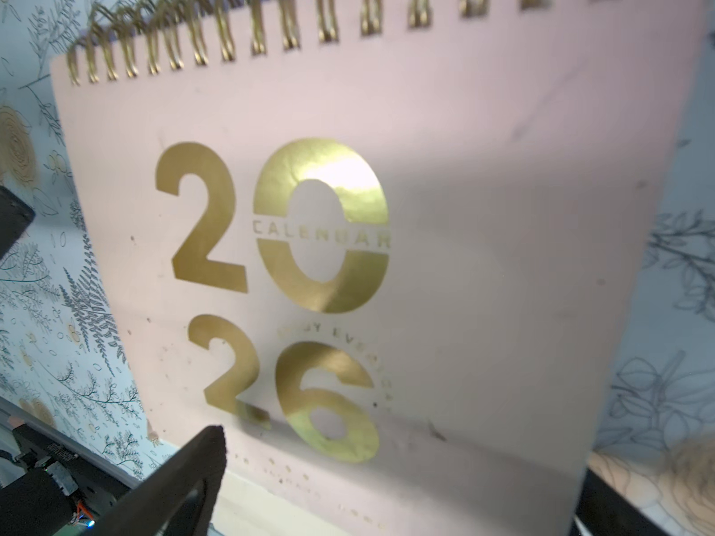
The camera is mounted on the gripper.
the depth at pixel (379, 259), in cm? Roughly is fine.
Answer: 6
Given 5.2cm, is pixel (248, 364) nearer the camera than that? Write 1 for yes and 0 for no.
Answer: 0
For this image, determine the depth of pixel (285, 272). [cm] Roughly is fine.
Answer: 7
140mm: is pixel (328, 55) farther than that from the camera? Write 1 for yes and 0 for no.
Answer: 0
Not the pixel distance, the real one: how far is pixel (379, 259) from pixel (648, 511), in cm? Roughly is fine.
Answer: 12
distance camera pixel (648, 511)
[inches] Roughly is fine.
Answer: 4
